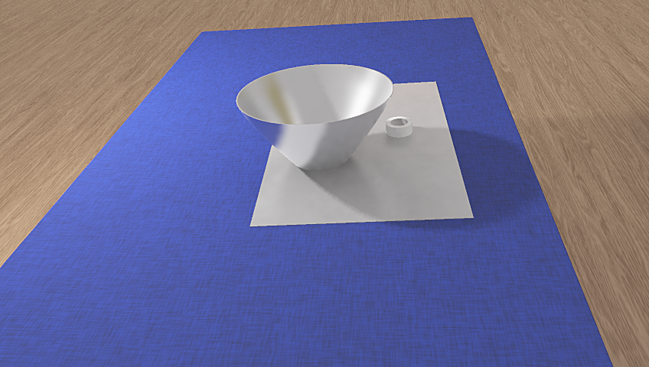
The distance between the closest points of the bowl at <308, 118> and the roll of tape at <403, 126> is 61 millimeters.
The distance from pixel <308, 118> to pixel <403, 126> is 171 millimeters.
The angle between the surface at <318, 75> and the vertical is 28°.
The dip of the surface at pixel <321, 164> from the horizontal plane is 53°.
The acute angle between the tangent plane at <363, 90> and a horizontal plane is 58°.
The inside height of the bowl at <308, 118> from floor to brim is 115 millimeters.
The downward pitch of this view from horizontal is 30°.
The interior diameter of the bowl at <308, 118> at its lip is 254 millimeters.
